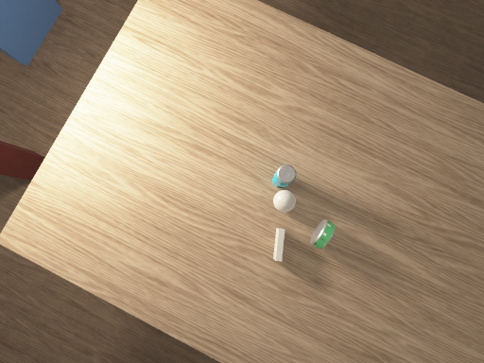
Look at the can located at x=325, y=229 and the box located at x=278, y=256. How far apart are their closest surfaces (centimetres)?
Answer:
8.1cm
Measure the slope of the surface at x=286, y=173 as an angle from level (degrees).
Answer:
0°
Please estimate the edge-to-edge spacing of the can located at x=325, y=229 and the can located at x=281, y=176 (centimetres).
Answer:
14.6cm
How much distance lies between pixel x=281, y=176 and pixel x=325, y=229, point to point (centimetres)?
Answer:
19.9cm
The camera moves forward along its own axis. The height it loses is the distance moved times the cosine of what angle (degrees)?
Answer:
7°
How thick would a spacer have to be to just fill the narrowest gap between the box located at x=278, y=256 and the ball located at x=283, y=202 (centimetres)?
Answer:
5.0cm
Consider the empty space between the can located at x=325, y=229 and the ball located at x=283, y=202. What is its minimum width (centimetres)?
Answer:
9.4cm
